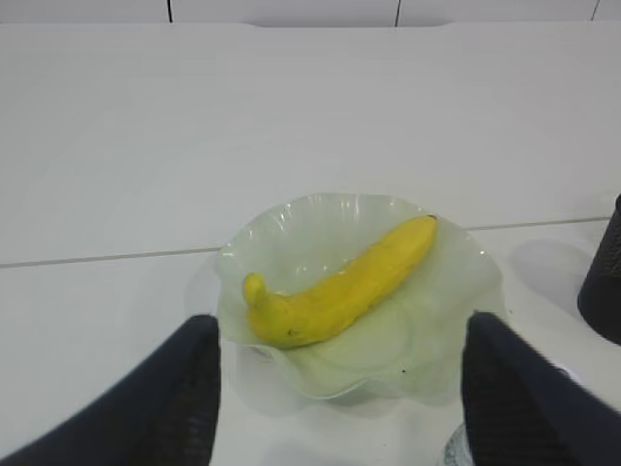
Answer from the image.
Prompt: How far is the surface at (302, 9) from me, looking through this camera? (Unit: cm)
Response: About 100.3 centimetres from the camera.

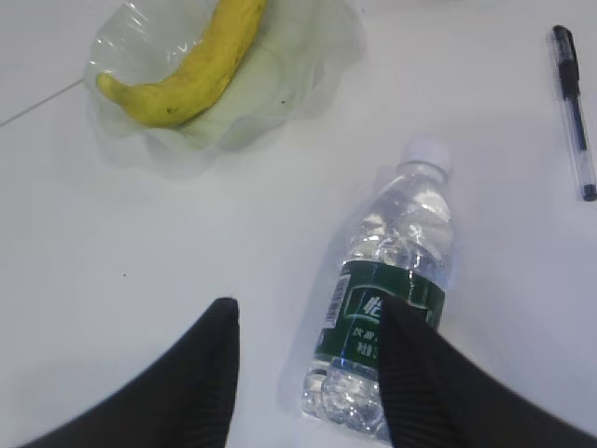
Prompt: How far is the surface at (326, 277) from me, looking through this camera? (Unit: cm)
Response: About 31.1 centimetres from the camera.

